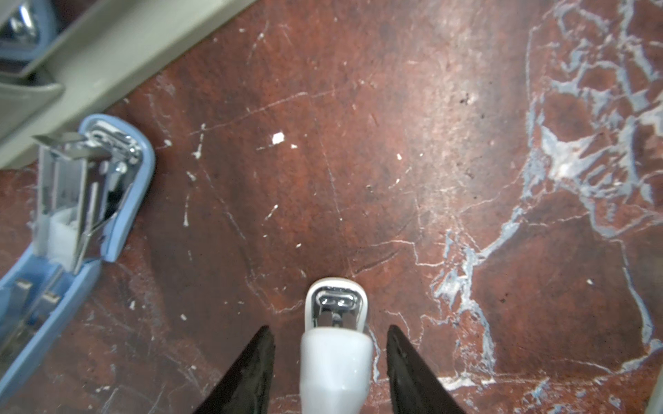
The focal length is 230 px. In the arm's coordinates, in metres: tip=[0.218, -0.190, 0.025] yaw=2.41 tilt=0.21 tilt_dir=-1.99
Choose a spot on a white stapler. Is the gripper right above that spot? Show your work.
White stapler: at (335, 361)
Going straight down, the gripper lands at: (328, 340)
Offset right in the image: about 0.003 m
Offset up in the image: about 0.007 m (as if seen from straight overhead; perspective puts the point's pixel below the landing spot)
Image right, in the arm's axes = (cos(yaw), sin(yaw)) = (cos(2.41), sin(2.41)) = (-0.744, 0.668)
Image up, in the arm's axes = (-sin(yaw), cos(yaw)) = (-0.668, -0.744)
Move = offset right * image right + offset up * image up = 0.003 * (-0.744, 0.668) + 0.007 * (-0.668, -0.744) = (-0.007, -0.003) m
Target = tip + move = (0.218, -0.190) + (-0.007, -0.003) = (0.211, -0.193) m
Distance to move = sqrt((-0.007)^2 + (-0.003)^2) = 0.008 m
Lined up (within 0.02 m)? 0.008 < 0.02, so yes
